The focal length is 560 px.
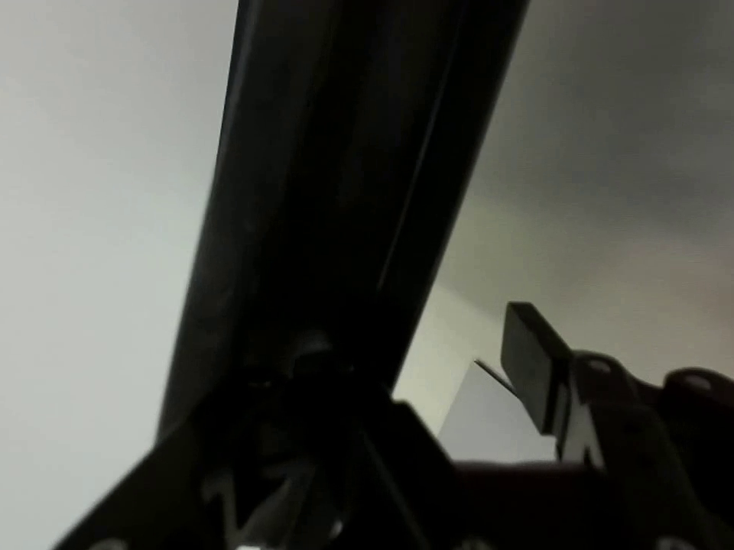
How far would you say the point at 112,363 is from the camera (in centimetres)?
62.3

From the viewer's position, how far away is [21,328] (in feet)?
1.916

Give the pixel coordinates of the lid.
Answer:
[350, 168]

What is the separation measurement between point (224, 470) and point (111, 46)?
57.6 cm

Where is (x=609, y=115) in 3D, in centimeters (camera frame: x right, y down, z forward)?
(17.4, -11.5, 41.7)

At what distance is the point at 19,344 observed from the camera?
0.585 metres

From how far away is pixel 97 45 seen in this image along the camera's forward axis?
0.546m

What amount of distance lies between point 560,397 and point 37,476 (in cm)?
67.4

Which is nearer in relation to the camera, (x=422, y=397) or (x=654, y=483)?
(x=654, y=483)

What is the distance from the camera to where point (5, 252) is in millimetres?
565

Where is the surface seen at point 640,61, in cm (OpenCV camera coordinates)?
(18.9, -14.9, 40.4)

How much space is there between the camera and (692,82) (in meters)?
0.391

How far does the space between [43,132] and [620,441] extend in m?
0.611

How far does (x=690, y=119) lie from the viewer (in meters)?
0.393

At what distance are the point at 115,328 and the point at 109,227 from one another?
0.115 metres

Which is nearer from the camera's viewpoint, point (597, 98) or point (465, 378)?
point (597, 98)

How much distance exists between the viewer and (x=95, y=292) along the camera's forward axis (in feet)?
1.967

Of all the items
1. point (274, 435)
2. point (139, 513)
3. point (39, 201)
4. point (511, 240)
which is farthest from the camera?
point (39, 201)
